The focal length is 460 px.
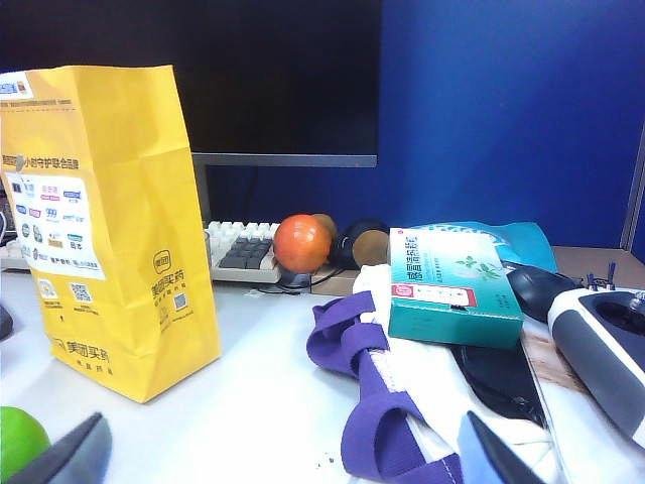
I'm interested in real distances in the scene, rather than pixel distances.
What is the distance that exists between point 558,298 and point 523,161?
340 mm

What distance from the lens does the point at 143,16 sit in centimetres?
56.9

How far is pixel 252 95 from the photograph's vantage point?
582 mm

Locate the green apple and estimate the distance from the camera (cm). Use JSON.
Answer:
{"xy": [21, 440], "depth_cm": 28.9}

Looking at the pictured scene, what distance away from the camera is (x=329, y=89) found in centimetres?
56.7

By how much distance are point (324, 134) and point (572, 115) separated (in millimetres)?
351

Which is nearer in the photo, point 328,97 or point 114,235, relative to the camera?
point 114,235

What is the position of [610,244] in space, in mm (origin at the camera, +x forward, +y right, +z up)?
(699, 428, -6)

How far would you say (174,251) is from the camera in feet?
1.303

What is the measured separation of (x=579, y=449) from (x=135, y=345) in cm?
34.1

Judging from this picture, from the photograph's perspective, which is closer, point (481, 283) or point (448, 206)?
point (481, 283)

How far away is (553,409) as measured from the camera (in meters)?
0.330

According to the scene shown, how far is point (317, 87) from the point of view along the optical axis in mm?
567

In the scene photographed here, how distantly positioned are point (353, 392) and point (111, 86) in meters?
0.320

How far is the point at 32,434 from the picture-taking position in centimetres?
29.8

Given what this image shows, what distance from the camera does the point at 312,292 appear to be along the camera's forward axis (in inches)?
24.07

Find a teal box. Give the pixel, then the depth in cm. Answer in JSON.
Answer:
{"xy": [454, 287], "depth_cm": 40.6}

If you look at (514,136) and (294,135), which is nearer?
(294,135)

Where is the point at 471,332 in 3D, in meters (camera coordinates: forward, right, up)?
(0.385, 0.120, -0.077)
